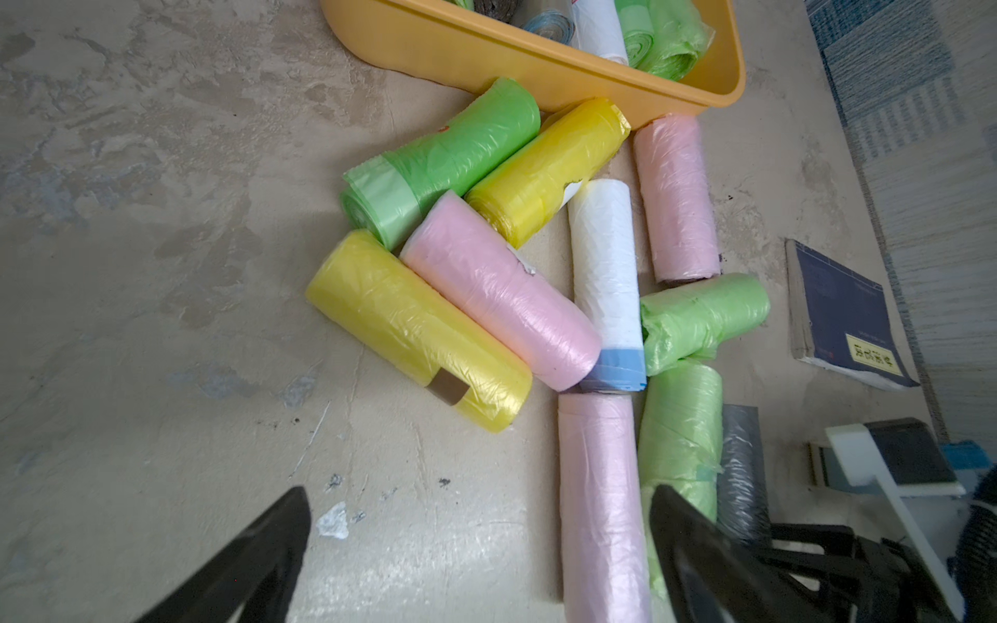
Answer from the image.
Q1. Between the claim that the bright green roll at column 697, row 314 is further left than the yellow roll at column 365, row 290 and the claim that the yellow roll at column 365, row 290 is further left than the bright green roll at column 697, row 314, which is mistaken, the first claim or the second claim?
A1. the first claim

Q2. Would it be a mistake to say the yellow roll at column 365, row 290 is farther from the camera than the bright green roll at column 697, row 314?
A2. yes

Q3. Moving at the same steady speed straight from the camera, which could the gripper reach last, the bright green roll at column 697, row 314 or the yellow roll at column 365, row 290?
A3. the bright green roll

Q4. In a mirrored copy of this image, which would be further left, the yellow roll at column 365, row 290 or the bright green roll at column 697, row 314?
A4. the bright green roll

